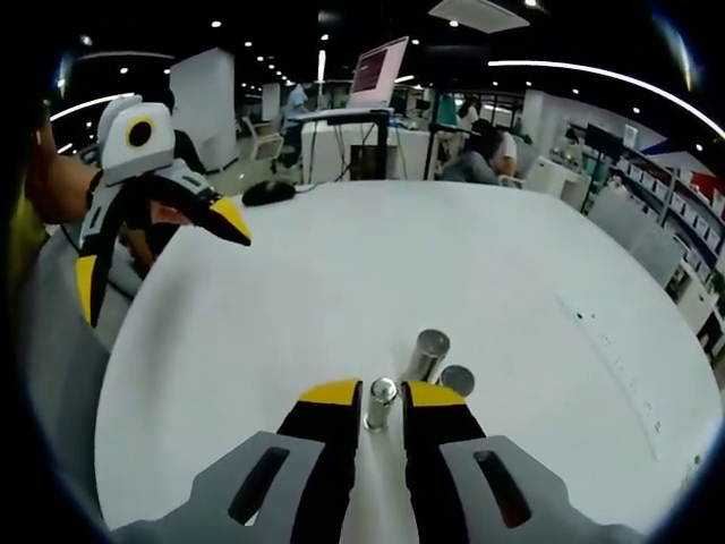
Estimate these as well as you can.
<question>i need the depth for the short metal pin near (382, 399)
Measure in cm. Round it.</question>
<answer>roughly 10 cm</answer>
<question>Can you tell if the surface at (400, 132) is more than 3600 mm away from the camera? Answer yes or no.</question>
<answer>no</answer>
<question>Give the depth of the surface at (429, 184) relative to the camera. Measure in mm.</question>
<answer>roughly 561 mm</answer>
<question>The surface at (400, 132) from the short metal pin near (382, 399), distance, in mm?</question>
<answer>roughly 2019 mm</answer>
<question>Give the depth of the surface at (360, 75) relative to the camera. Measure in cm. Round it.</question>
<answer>roughly 62 cm</answer>
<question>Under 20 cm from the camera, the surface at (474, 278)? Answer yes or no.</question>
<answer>no</answer>
